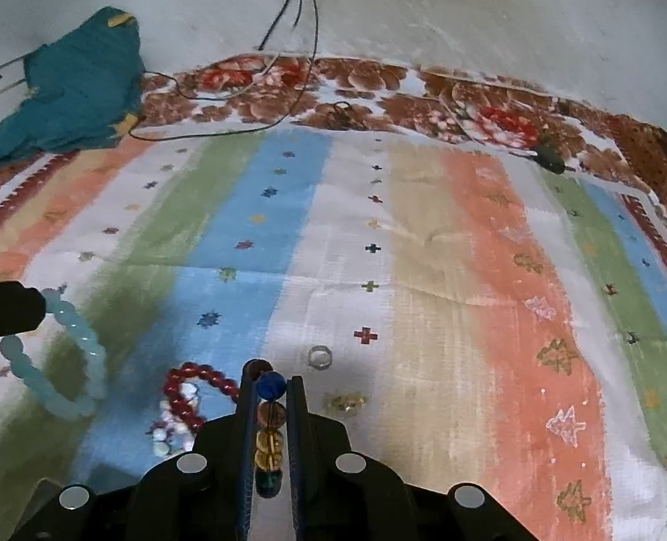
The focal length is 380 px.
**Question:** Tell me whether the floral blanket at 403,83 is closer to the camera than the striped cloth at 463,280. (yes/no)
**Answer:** no

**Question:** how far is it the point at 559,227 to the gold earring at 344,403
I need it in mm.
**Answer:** 421 millimeters

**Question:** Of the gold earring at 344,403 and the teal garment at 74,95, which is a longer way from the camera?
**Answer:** the teal garment

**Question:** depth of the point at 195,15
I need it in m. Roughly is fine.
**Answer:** 0.82 meters

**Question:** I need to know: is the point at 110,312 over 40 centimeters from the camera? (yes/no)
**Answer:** no

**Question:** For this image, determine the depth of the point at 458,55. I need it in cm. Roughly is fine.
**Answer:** 82 centimeters

